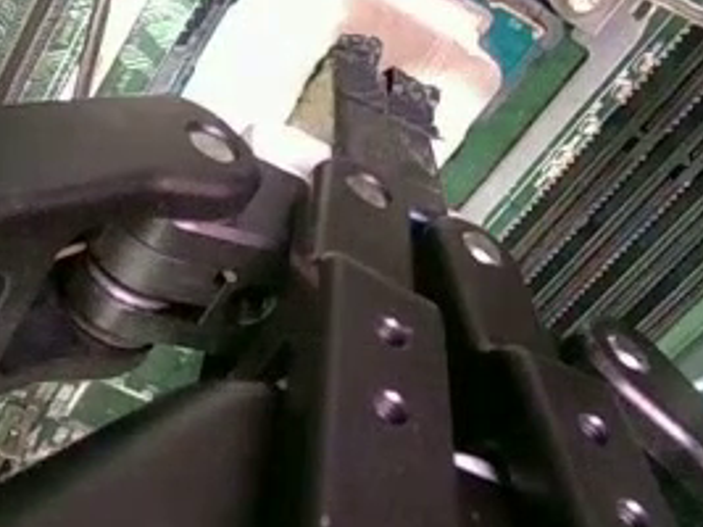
Operator: How much more distant than the spot at (385, 480) is the spot at (135, 291)?
Robot: ~3.3 cm
Operator: Which object lies further away from the lens, the spot at (441, 283) or the spot at (575, 272)?
Robot: The spot at (575, 272)
Operator: Depth to the spot at (338, 185), please.
Robot: ~11.8 cm
Operator: Roughly how far is the spot at (135, 291) from the spot at (441, 283) in the actual scene?
Robot: ~3.3 cm
Operator: Give the depth of the spot at (75, 19) relative to the camera.
Robot: ~16.3 cm
